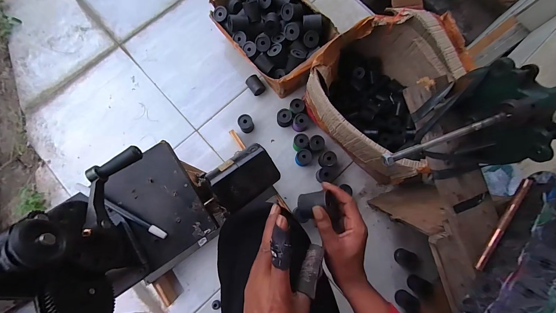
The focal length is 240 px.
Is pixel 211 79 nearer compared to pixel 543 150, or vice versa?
pixel 543 150

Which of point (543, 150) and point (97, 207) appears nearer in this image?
point (97, 207)

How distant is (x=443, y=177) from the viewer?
38.3 cm

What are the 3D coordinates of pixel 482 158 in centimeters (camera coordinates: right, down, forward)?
(30.3, 0.2, 36.0)

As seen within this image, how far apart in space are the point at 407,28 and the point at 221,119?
554mm

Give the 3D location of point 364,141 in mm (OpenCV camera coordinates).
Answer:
(189, -33, 532)

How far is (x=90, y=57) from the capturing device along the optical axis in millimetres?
795

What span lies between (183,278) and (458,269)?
0.652m

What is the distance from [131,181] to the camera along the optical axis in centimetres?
34.5

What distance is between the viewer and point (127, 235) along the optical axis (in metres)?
0.318

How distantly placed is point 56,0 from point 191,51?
0.497 metres

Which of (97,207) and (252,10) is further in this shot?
(252,10)

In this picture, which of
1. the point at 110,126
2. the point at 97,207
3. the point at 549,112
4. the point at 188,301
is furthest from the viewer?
the point at 110,126

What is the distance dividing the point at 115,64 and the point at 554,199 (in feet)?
3.545

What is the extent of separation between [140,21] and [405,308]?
119.3cm

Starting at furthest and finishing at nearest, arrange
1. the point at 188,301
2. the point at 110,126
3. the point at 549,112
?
the point at 110,126 > the point at 188,301 > the point at 549,112

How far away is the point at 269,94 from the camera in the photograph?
769 mm

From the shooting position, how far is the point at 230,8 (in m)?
0.741

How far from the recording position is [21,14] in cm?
81.0

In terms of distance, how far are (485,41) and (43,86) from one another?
6.575 feet

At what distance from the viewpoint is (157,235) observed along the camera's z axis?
320 millimetres

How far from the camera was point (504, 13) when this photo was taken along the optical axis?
57.13 inches

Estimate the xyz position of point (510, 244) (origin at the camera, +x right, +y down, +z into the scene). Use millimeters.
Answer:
(341, 128, 355)
